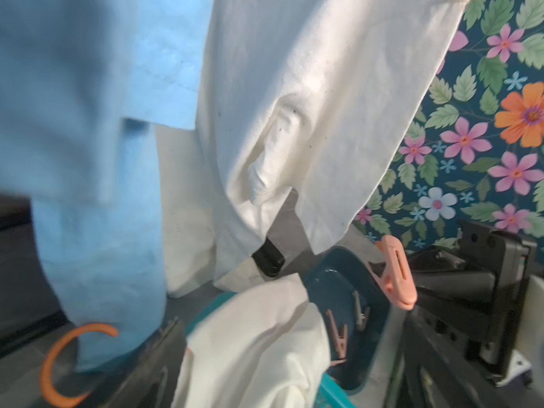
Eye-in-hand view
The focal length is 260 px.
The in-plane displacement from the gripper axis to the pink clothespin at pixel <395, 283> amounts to 2.7 inches to the right and 2.1 inches down.
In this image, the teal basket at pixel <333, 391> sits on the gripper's right.
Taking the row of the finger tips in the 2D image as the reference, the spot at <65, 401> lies below it.
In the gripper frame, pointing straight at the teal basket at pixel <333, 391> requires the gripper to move down.
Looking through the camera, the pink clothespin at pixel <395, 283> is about 7.2 inches away.
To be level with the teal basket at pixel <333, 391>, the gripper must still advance 4.6 inches.
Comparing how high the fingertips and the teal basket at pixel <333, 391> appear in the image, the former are higher.
